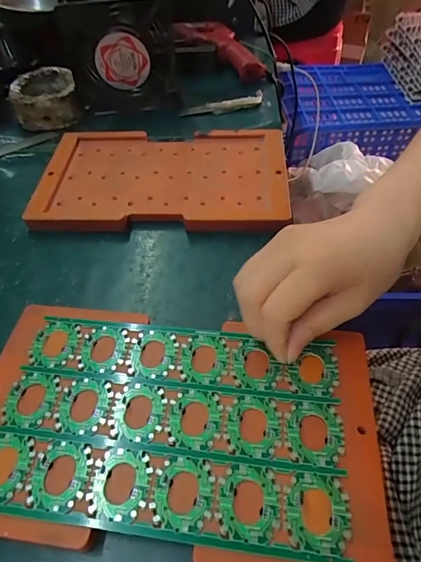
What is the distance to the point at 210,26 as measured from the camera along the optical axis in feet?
1.82

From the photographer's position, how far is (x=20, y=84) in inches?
18.43

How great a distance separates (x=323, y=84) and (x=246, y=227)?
1063 mm

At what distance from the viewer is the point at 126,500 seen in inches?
8.17

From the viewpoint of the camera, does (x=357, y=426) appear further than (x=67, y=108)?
No

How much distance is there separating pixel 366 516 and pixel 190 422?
102 millimetres

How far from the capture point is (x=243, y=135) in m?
0.42

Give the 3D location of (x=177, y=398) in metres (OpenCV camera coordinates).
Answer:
(-0.020, 0.072, 0.241)

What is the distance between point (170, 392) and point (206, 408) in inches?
0.98

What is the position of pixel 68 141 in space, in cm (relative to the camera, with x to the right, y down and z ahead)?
(-15.4, -15.1, 42.3)

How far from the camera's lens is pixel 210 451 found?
0.22 meters

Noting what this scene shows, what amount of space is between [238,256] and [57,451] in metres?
0.19

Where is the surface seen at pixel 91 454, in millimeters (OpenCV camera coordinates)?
(-67, 98, 223)

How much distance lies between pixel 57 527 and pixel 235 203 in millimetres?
272

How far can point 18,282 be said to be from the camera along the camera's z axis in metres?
0.32

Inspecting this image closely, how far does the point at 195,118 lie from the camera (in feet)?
1.57

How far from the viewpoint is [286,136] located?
1.01 metres

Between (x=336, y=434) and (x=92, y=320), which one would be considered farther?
(x=92, y=320)

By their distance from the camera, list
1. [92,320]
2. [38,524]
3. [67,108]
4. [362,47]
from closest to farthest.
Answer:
1. [38,524]
2. [92,320]
3. [67,108]
4. [362,47]

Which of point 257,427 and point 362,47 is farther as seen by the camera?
point 362,47

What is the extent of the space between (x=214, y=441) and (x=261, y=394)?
4.0 centimetres

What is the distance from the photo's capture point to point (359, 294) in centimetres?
23.8

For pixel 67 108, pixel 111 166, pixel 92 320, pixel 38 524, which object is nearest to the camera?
pixel 38 524
